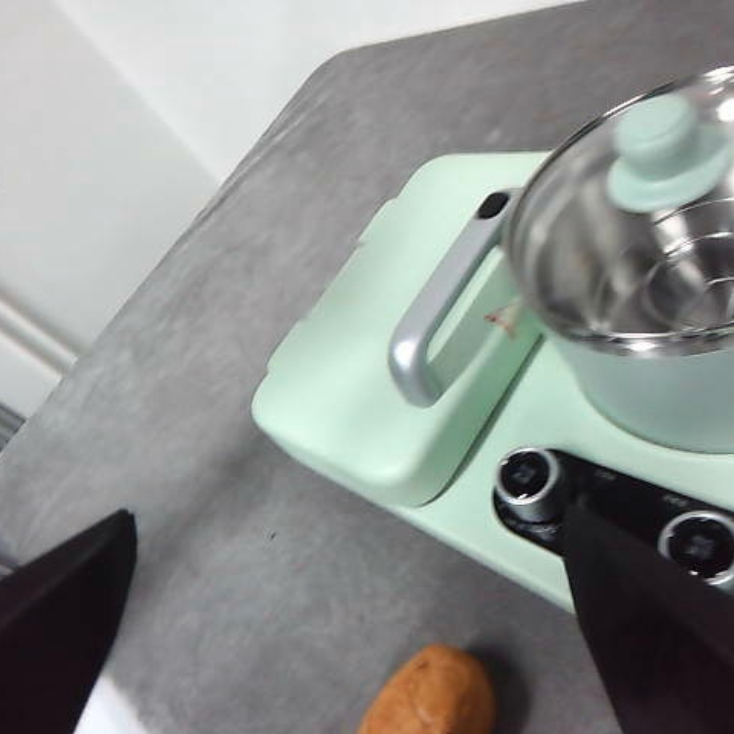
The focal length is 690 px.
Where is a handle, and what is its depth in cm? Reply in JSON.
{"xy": [416, 381], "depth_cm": 37.2}
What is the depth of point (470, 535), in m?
0.359
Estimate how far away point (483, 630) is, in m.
0.384
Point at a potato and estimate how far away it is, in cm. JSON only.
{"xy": [439, 695], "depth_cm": 33.2}
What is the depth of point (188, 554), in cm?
55.5
